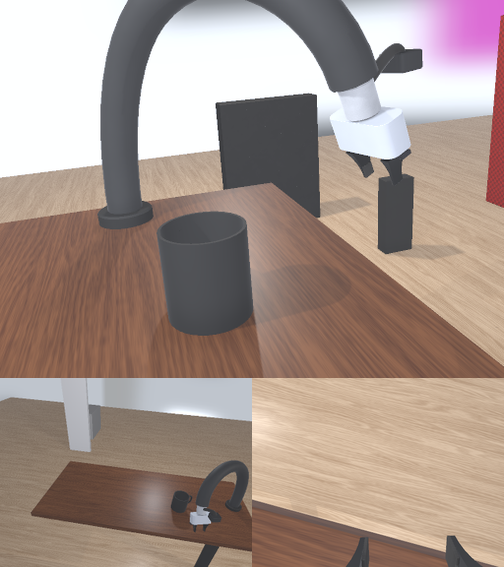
Tell me how far it is between the spot at pixel x=310, y=432 and the spot at pixel x=407, y=399. (in cm) around 48.0 cm
Between the spot at pixel x=298, y=485 and the spot at pixel x=420, y=449, what's the distance? (in cm) around 58.4 cm
Tell me how far into the scene the spot at pixel x=407, y=399 sits, measured from the camera. (in cm) around 101.2 cm
